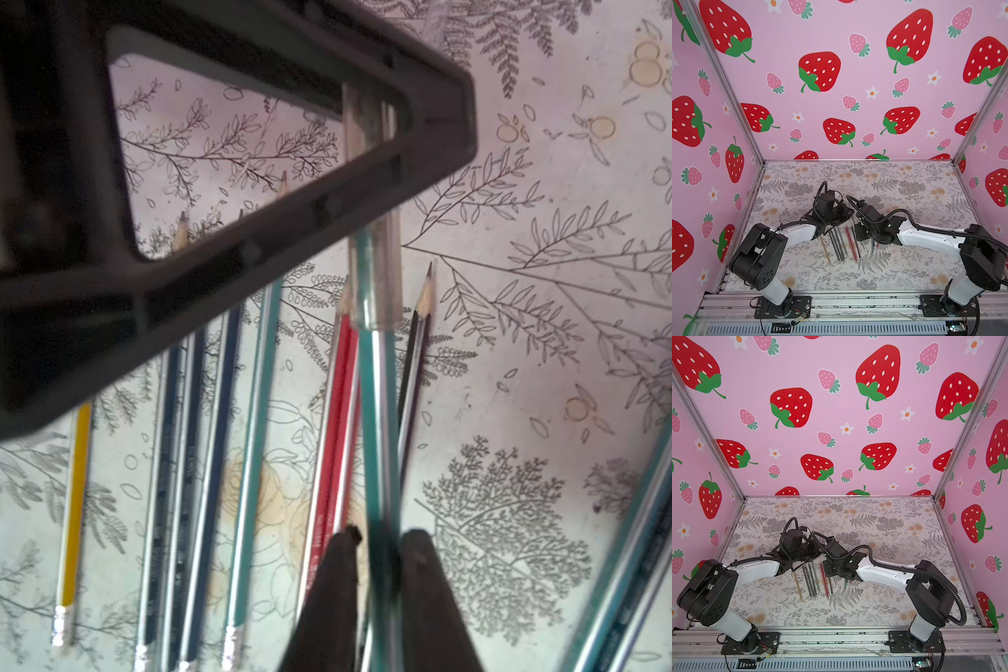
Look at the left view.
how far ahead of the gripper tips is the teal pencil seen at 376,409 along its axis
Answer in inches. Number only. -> 0.4
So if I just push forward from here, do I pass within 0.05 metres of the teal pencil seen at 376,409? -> yes
